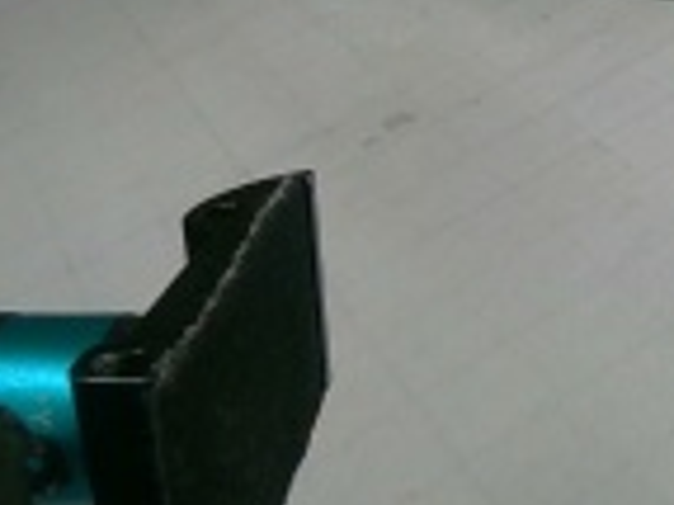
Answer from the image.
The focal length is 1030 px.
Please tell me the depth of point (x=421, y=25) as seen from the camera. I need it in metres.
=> The camera is 0.305 m from point (x=421, y=25).
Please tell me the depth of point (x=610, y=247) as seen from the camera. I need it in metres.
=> The camera is 0.211 m from point (x=610, y=247).
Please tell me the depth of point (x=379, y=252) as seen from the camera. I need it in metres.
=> The camera is 0.235 m from point (x=379, y=252).
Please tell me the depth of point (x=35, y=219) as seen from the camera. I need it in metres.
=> The camera is 0.292 m from point (x=35, y=219).
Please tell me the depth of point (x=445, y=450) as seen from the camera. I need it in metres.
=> The camera is 0.188 m from point (x=445, y=450).
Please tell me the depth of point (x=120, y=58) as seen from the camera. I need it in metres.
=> The camera is 0.349 m from point (x=120, y=58).
